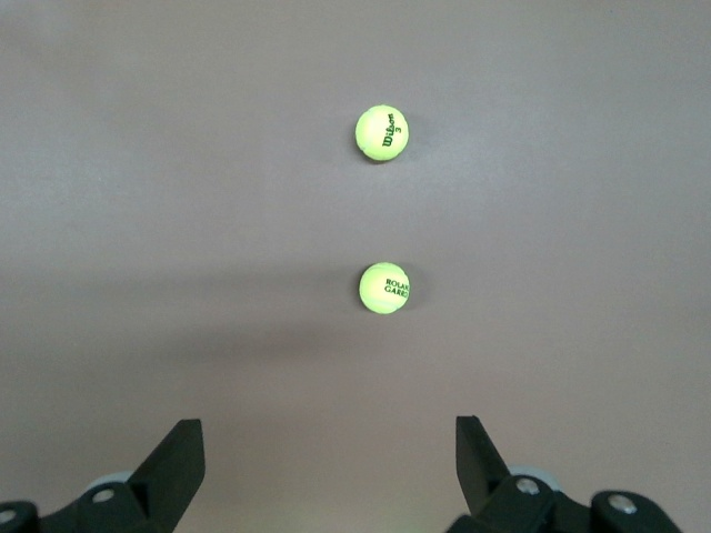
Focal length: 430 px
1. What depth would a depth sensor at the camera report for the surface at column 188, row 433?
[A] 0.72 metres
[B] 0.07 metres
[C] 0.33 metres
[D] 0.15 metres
[D] 0.15 metres
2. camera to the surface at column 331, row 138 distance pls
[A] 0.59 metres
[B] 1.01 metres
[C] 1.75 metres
[A] 0.59 metres
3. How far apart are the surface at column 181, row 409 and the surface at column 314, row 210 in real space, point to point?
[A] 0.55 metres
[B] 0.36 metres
[B] 0.36 metres
